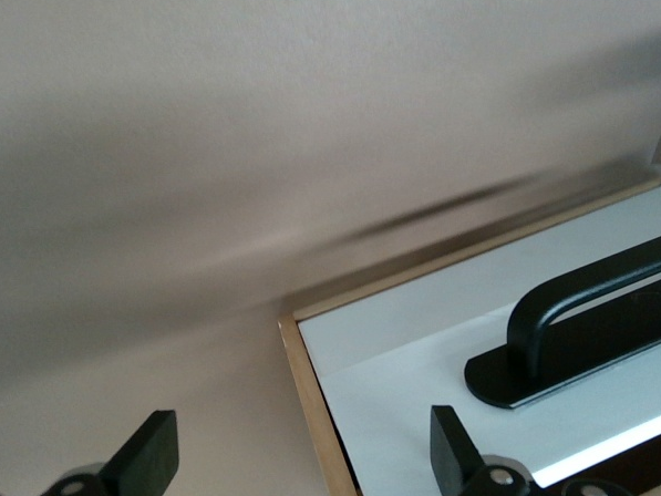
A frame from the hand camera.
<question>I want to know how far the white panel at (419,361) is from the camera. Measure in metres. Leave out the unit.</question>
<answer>0.243</answer>
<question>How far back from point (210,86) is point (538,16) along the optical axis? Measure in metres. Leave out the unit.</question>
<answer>0.037</answer>
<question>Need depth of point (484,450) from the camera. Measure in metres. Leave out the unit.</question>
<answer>0.187</answer>
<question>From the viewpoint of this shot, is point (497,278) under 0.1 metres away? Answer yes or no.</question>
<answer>no</answer>
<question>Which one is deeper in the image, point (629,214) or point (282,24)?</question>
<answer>point (629,214)</answer>
